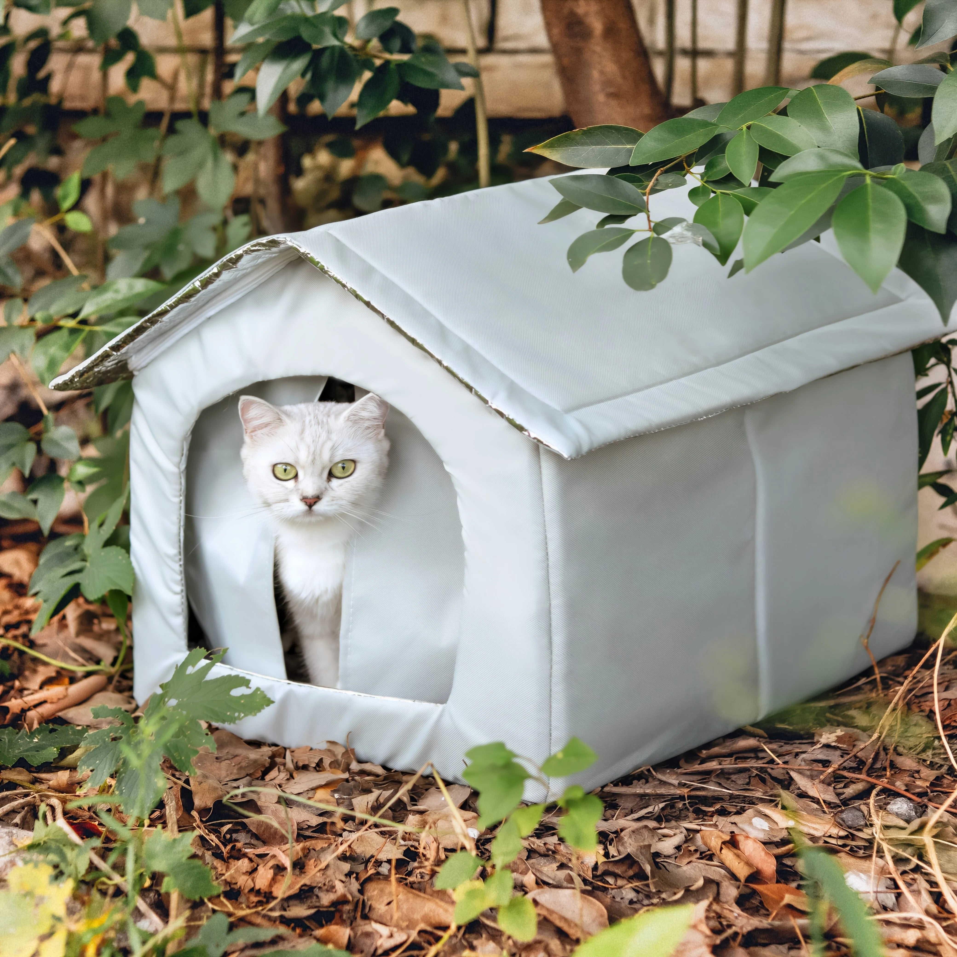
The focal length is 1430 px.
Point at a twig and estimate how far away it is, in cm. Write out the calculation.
Pixel: (871, 628)
Endpoints: (877, 693), (898, 559)
Span in pixels = sqrt((898 - 877)**2 + (693 - 559)**2) = 136 px
True span ~ 9.8 cm
Distance from the camera = focal length * true span / span in pixels = 1430 * 9.8 / 136 = 103.0 cm
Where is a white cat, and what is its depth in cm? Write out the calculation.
Pixel: (314, 504)
Endpoints: (314, 404), (317, 682)
Span in pixels = sqrt((317 - 314)**2 + (682 - 404)**2) = 278 px
True span ~ 18.7 cm
Distance from the camera = focal length * true span / span in pixels = 1430 * 18.7 / 278 = 96.2 cm
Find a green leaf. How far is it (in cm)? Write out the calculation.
Pixel: (591, 146)
Endpoints: (525, 151), (640, 138)
Span in pixels = sqrt((640 - 525)**2 + (151 - 138)**2) = 116 px
True span ~ 7.0 cm
Distance from the camera = focal length * true span / span in pixels = 1430 * 7.0 / 116 = 86.3 cm
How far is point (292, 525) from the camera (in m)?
0.994
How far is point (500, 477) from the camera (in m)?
0.856
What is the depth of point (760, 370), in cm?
91.3
